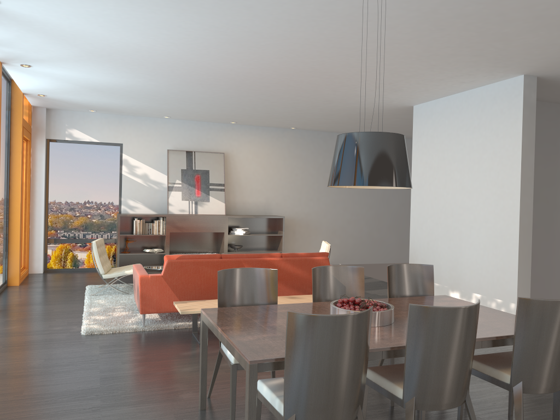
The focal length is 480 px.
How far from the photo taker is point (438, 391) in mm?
2599

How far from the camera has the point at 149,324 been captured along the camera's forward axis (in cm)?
559

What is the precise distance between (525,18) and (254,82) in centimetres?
357

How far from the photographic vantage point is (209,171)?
1026 cm

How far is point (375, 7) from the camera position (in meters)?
4.10

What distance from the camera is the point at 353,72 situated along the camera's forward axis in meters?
6.15

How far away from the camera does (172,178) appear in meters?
9.95

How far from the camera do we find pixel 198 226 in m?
9.72

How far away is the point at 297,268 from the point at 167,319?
1685 millimetres

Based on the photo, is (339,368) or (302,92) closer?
(339,368)

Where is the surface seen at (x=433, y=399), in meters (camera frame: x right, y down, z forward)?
(0.83, 1.04, 2.61)

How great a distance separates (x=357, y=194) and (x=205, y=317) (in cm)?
885

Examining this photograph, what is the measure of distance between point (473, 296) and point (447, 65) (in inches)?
126

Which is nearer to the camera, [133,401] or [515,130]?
[133,401]

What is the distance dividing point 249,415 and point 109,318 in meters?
3.88

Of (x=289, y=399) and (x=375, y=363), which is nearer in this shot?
(x=289, y=399)

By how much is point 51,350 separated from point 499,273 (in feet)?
17.6

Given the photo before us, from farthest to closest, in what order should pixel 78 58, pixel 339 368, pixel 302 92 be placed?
1. pixel 302 92
2. pixel 78 58
3. pixel 339 368

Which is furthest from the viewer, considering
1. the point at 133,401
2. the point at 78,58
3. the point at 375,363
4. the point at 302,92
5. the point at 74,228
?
the point at 74,228

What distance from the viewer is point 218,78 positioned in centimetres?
663

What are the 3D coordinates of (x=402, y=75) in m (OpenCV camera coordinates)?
(1.57, -1.67, 6.22)

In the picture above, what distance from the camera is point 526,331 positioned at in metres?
2.84

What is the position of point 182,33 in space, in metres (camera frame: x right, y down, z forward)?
(-0.97, -1.72, 4.86)
